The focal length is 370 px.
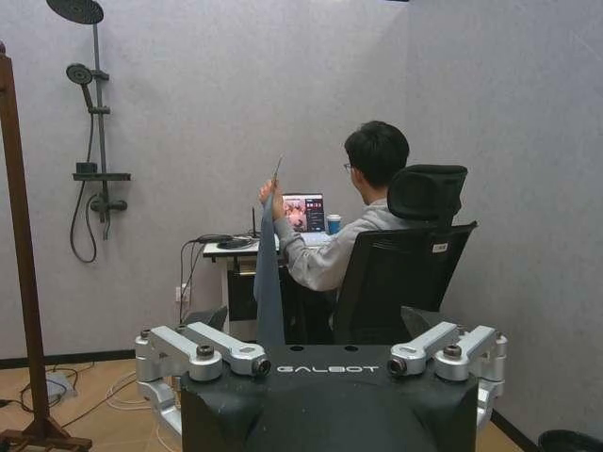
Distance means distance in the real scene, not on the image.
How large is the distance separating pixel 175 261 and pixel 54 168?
2.815 ft

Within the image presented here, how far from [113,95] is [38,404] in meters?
1.593

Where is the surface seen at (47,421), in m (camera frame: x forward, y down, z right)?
(1.480, 0.780, -1.014)

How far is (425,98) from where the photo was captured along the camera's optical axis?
213.6 cm

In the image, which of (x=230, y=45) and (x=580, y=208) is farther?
(x=230, y=45)

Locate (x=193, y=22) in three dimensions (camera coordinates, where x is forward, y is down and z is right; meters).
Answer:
(2.116, -1.193, -0.606)

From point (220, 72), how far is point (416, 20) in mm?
1223

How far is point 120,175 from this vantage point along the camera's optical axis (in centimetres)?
204.9

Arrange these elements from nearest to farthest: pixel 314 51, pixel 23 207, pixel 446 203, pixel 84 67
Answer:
pixel 446 203, pixel 23 207, pixel 84 67, pixel 314 51

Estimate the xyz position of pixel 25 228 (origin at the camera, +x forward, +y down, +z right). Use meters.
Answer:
(1.302, -0.001, -0.971)

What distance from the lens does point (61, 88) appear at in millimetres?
2043

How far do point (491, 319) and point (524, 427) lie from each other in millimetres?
430

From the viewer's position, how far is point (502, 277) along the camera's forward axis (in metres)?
1.566

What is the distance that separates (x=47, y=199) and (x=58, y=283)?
0.500 metres

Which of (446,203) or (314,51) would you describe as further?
(314,51)

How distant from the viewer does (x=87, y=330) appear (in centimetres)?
221.8

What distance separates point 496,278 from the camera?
5.266ft

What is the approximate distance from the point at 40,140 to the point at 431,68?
2.235m

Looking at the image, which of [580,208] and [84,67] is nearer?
[580,208]

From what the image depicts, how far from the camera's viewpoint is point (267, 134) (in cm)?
226.2

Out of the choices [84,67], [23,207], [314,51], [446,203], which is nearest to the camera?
[446,203]

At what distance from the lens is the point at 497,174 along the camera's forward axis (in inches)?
62.29

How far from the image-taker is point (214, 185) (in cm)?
224.4
